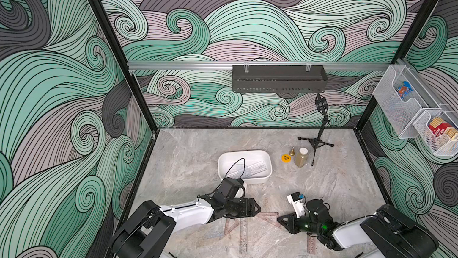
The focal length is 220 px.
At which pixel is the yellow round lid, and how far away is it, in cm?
(285, 158), 109.9 cm
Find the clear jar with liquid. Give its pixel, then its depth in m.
(301, 158), 1.007 m
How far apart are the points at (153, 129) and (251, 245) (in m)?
0.852
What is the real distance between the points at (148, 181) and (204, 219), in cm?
51.2
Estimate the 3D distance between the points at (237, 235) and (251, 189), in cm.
21.5
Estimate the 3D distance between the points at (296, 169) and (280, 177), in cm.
9.4
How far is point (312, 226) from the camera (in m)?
0.762
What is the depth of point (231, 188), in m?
0.713
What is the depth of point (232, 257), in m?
0.804
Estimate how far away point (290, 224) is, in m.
0.819
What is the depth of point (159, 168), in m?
1.058
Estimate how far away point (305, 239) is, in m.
0.845
